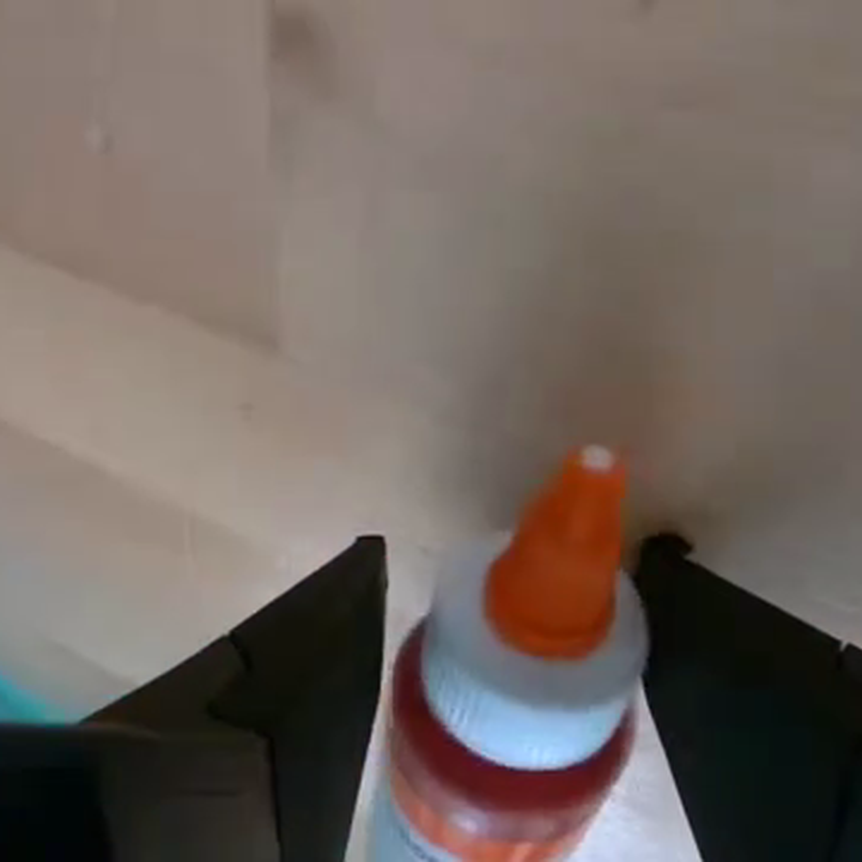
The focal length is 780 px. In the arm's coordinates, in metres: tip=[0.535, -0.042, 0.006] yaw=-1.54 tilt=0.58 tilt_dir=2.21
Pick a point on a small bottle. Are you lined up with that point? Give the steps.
Small bottle: at (525, 671)
Spot straight below the gripper: (507, 574)
Error right in the image ≈ 0.010 m
Error up in the image ≈ 0.009 m, ignoring height (the point only appears below the landing spot because of the viewpoint)
Image right, in the arm's axes = (cos(yaw), sin(yaw)) = (cos(-1.54), sin(-1.54)) = (0.031, -1.000)
Image up, in the arm's axes = (-sin(yaw), cos(yaw)) = (1.000, 0.031)
Move = error right × image right + error up × image up = 0.010 × (0.031, -1.000) + 0.009 × (1.000, 0.031) = (0.009, -0.010) m
Target = tip + move = (0.535, -0.042) + (0.009, -0.010) = (0.544, -0.052) m
Length of the move = √(0.009² + (-0.010)²) = 0.013 m
Lined up (within 0.02 m)? 0.013 < 0.02, so yes
